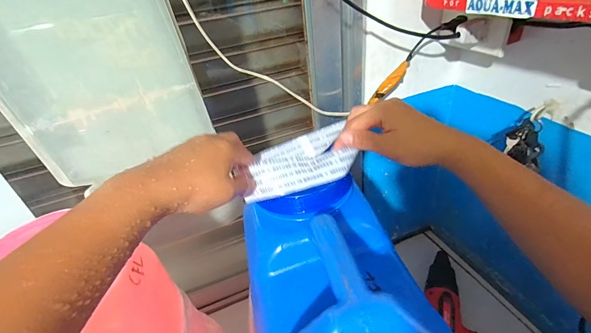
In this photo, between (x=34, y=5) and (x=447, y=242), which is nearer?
(x=34, y=5)

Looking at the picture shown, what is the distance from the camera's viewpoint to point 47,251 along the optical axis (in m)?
0.18

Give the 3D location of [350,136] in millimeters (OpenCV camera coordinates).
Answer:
(60, -32, 338)

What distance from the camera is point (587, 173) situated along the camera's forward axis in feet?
1.41

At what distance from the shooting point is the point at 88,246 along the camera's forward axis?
0.642 feet

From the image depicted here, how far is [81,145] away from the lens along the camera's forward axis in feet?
1.49

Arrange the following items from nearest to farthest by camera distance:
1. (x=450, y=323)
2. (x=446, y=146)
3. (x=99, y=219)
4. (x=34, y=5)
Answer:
(x=99, y=219), (x=446, y=146), (x=34, y=5), (x=450, y=323)

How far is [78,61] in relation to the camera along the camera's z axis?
409 millimetres

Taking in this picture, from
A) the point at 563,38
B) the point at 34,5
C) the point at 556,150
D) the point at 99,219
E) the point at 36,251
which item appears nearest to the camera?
the point at 36,251

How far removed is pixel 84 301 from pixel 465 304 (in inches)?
27.91

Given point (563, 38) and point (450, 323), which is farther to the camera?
point (450, 323)

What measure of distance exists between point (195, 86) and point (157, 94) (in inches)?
2.08

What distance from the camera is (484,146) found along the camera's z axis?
11.94 inches

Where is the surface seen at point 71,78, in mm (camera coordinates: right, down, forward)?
(-286, -112, 413)

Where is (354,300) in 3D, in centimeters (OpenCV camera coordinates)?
(4.4, 9.9, 22.6)

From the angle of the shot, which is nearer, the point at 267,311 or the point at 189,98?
the point at 267,311

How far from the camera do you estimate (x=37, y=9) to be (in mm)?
372

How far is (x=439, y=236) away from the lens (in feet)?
2.61

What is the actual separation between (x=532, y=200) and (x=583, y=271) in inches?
2.64

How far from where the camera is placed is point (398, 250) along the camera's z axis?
31.29 inches

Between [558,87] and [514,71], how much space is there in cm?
7.7

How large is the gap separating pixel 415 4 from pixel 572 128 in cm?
29.1

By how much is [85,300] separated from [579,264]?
369mm
